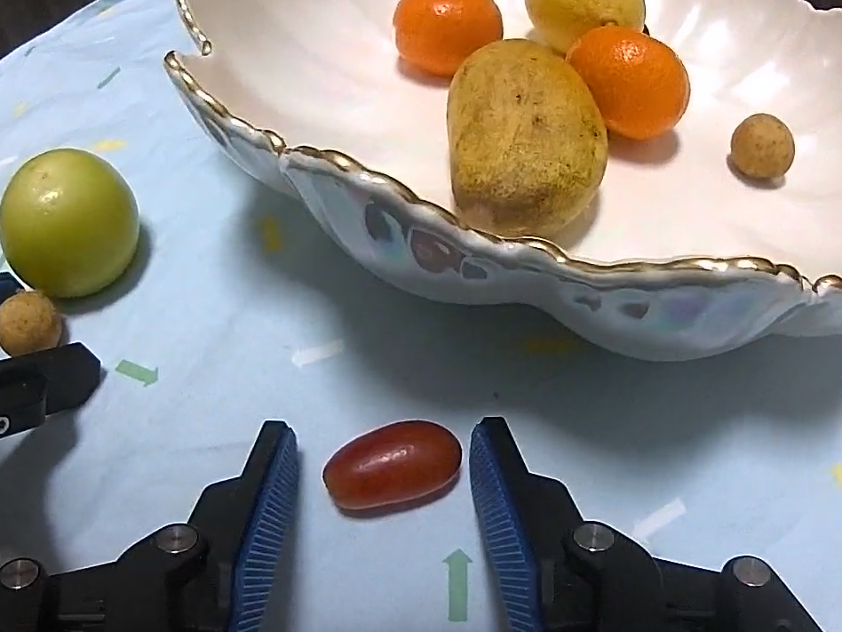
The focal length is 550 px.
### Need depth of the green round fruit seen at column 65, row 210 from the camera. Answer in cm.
13.8

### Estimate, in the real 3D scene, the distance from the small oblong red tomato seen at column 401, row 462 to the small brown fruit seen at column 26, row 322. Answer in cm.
11.4

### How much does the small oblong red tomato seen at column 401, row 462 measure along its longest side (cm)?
3.1

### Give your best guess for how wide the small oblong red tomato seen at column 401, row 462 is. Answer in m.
0.017

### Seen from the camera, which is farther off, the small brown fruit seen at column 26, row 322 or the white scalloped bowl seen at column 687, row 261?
small brown fruit

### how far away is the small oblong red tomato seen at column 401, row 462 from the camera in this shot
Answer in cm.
11.2

